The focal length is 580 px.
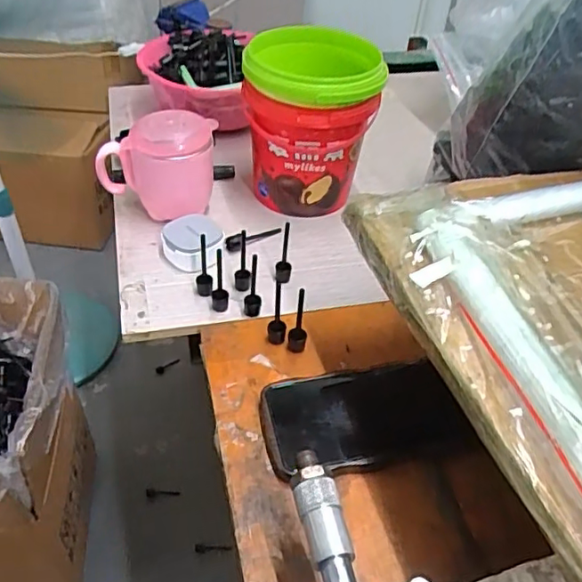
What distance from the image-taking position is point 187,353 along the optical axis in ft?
4.417

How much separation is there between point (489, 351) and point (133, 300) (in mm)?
322

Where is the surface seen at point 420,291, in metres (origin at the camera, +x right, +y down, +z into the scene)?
(0.075, 0.000, 0.335)

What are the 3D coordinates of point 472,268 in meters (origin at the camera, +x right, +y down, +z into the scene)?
(0.103, -0.013, 0.330)

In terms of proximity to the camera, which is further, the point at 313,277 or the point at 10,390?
the point at 10,390

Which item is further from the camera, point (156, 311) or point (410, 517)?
point (156, 311)

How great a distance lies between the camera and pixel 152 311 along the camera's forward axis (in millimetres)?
508

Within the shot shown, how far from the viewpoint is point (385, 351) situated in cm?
47.8

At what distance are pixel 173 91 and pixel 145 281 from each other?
263mm

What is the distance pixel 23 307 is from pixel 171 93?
0.436 metres

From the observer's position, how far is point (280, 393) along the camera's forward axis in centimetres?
42.7

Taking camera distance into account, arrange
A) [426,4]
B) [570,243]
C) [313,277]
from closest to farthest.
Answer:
[570,243] < [313,277] < [426,4]

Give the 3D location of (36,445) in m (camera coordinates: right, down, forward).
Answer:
(-0.308, 0.187, 0.691)

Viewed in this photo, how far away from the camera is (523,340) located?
0.947 ft

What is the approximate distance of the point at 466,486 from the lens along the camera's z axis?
386mm

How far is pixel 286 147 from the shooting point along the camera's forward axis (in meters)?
0.555

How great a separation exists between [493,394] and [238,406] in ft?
0.677

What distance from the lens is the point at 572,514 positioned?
234 millimetres

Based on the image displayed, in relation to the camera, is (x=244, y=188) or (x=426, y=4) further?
(x=426, y=4)

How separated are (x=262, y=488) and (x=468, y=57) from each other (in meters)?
0.595

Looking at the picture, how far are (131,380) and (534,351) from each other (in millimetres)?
1157

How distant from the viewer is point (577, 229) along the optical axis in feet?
1.264

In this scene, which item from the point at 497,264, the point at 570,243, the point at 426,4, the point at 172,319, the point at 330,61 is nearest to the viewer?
the point at 497,264
